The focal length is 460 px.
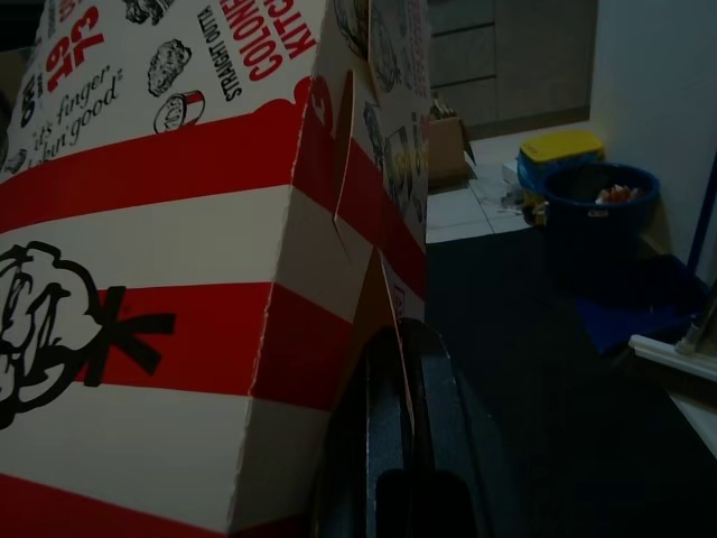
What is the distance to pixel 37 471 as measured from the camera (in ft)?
0.264

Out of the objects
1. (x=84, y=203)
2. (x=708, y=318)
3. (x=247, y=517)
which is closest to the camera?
(x=247, y=517)

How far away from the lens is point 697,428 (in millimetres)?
854

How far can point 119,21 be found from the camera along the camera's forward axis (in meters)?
0.121

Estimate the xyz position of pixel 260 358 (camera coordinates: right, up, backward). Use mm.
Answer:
(-14, -14, -67)

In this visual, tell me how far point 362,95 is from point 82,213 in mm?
68

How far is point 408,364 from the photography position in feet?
0.274

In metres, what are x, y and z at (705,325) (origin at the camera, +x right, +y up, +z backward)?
(0.687, -0.122, -0.881)

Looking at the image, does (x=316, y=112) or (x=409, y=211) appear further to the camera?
(x=409, y=211)

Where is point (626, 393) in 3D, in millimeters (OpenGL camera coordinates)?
(566, -273, -936)

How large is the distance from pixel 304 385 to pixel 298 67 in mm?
58

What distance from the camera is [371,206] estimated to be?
0.099 m

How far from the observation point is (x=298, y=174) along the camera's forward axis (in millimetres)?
77

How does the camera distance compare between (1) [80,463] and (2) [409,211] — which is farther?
(2) [409,211]

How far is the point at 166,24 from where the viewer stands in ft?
0.363

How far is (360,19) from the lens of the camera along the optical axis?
0.106 meters

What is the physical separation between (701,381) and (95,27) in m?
1.112

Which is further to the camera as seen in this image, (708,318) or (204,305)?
(708,318)

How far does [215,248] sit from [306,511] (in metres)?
0.046

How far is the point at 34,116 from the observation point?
13.0 centimetres

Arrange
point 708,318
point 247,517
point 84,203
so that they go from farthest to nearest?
point 708,318, point 84,203, point 247,517

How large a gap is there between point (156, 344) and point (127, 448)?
17 millimetres

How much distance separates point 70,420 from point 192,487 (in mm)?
32
